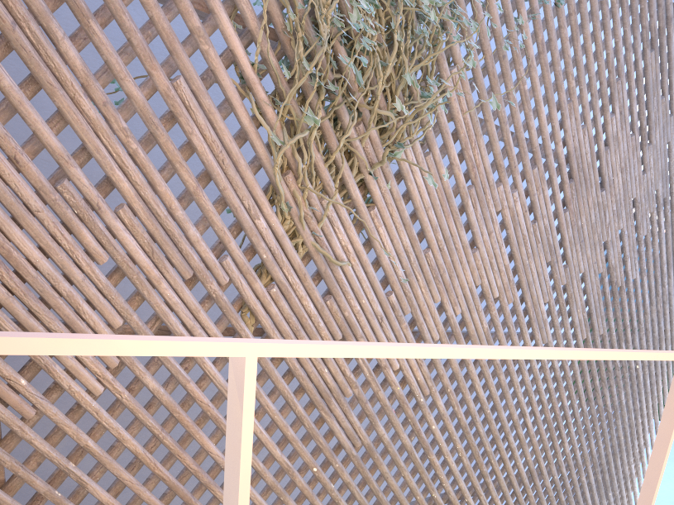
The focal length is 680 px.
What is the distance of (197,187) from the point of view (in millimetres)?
1969

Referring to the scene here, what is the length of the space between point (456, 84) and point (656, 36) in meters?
1.70

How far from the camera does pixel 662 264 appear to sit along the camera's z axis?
4.32 metres

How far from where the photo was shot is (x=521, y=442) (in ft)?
11.2

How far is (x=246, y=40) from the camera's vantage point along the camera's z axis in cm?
215

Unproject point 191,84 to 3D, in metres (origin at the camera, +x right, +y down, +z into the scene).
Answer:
(-0.35, -0.37, 1.97)

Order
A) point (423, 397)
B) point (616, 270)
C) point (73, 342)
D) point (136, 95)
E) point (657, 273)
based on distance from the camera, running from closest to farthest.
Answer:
1. point (73, 342)
2. point (136, 95)
3. point (423, 397)
4. point (616, 270)
5. point (657, 273)

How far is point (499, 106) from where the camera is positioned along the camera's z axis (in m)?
2.73

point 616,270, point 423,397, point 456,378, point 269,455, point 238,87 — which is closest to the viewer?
point 238,87

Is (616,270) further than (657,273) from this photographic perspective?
No

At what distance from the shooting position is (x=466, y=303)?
292cm

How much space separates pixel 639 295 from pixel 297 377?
105 inches

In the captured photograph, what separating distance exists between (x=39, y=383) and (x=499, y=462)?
7.30ft

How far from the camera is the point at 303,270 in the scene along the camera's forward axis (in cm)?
224

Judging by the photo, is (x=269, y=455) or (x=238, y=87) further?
(x=269, y=455)

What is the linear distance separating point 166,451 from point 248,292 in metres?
1.77

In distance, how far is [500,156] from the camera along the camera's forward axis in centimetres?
294

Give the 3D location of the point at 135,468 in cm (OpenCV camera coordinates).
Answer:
(-58, 58, 190)

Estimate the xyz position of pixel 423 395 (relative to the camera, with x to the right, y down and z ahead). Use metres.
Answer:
(0.34, 0.53, 2.75)

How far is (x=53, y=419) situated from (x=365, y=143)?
1277 millimetres

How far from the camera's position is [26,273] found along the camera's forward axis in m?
1.65

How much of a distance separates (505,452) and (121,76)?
7.68 feet

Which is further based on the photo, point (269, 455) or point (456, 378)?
point (456, 378)
